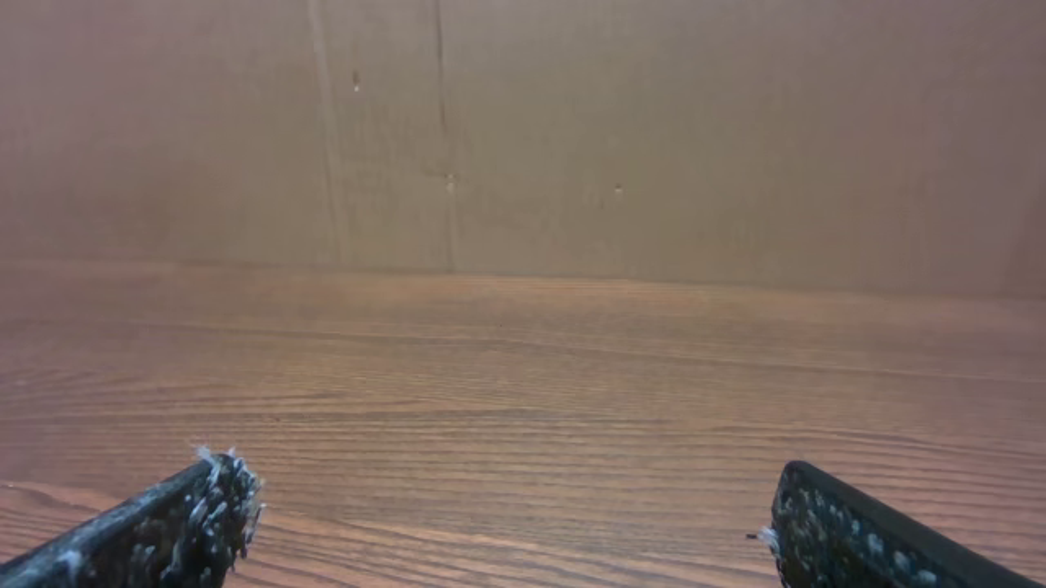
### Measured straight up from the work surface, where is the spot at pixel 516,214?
3.0 in

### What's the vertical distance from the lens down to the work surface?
10.1 in

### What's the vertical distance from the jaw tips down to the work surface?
7.3 in

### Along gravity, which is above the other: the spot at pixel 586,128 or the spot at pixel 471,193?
the spot at pixel 586,128

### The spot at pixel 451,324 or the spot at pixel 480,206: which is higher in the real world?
the spot at pixel 480,206

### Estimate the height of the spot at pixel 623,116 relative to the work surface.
7.3 in

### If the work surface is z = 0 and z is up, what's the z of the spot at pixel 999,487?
0.0 in

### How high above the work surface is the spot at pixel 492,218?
2.8 in

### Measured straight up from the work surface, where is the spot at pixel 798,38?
10.2 in

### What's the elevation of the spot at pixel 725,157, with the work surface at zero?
5.7 in

